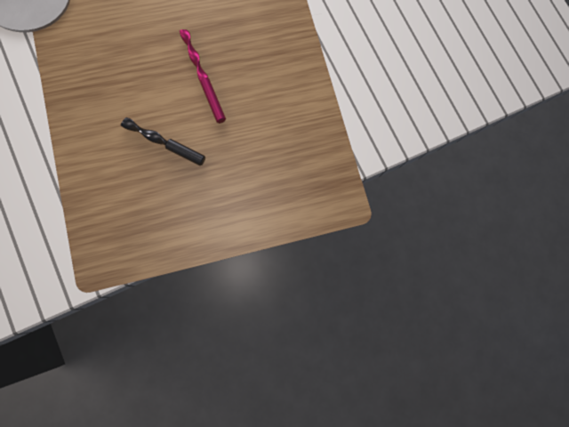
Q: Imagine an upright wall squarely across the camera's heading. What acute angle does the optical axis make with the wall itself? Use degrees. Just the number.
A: 13
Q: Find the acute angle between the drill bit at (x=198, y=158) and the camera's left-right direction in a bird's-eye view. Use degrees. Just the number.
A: 26
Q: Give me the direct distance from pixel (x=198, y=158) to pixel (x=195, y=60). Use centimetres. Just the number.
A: 11.0
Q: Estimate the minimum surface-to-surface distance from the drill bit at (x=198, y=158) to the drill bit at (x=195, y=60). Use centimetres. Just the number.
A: 3.8
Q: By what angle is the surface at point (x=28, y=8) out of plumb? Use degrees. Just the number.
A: 90
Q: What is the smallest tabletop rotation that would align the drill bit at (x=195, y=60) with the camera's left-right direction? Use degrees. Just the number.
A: 67
